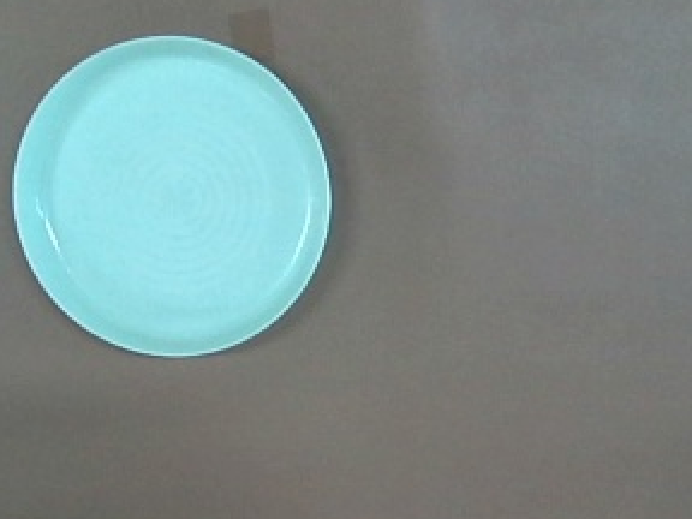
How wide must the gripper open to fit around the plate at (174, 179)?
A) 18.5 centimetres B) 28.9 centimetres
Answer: A)
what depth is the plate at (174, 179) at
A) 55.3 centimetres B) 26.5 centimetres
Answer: A)
